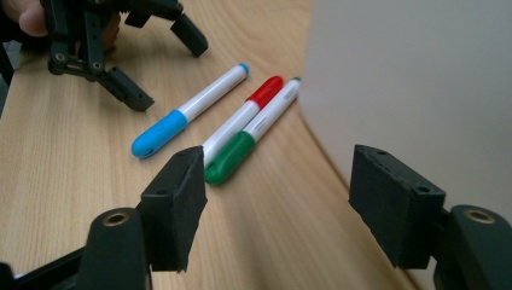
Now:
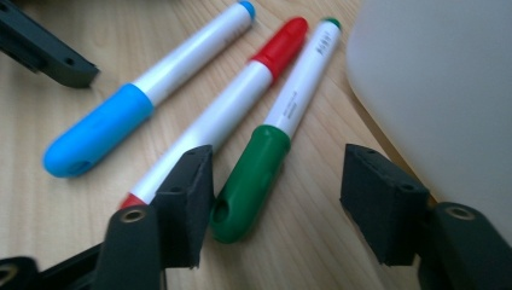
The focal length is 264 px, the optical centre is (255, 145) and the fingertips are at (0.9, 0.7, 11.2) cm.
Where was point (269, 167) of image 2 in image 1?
[240, 153]
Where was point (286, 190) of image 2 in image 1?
[253, 169]
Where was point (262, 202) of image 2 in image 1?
[233, 168]
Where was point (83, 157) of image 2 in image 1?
[151, 146]
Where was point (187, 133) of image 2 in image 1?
[207, 140]
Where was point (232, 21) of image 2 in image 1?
[235, 75]
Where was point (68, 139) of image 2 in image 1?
[144, 136]
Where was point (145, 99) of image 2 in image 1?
[183, 118]
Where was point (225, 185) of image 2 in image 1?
[216, 158]
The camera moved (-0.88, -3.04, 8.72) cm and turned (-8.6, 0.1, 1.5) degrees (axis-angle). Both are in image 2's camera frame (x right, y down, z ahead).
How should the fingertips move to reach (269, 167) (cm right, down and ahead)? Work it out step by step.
Same point in image 1: (240, 153)
Lens distortion: small
With the camera's turn undone = (240, 153) rotated by (8.6, -0.1, -1.5) degrees = (239, 114)
Shift in y = 114 − 167 = -53 px
Pixels from centre = 114 − 145 = -31 px
Depth = (focal length × move down − pixels from centre × move ahead) ÷ shift = (264 × (-3.04) − (-31) × 8.72) ÷ (-53) = (-802.56 − (-270.32)) ÷ (-53) = -532.24 ÷ (-53) = 10.0 cm
Right of the camera = (x − centre x) × depth ÷ focal length = (269 − 255) × 10.0 ÷ 264 = 0.5 cm
Down from the camera = (y − centre y) × depth ÷ focal length = (167 − 145) × 10.0 ÷ 264 = 0.8 cm
From the fingertips = (right, down, depth) − fingertips = (0.5, 0.8, 10.0) − (0.9, 0.7, 11.2) = (-0.4, 0.1, -1.2) cm
Is that point where the fingertips would close? yes
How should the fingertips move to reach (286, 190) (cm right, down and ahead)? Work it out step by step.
Same point in image 1: (253, 169)
Lens distortion: small
With the camera's turn undone = (253, 169) rotated by (8.6, -0.1, -1.5) degrees = (253, 129)
Shift in y = 129 − 190 = -61 px
Pixels from centre = 129 − 145 = -16 px
Depth = (focal length × move down − pixels from centre × move ahead) ÷ shift = (264 × (-3.04) − (-16) × 8.72) ÷ (-61) = (-802.56 − (-139.52)) ÷ (-61) = -663.04 ÷ (-61) = 10.9 cm
Right of the camera = (x − centre x) × depth ÷ focal length = (286 − 255) × 10.9 ÷ 264 = 1.3 cm
Down from the camera = (y − centre y) × depth ÷ focal length = (190 − 145) × 10.9 ÷ 264 = 1.9 cm
From the fingertips = (right, down, depth) − fingertips = (1.3, 1.9, 10.9) − (0.9, 0.7, 11.2) = (0.4, 1.2, -0.3) cm
Is that point where the fingertips would close? maybe
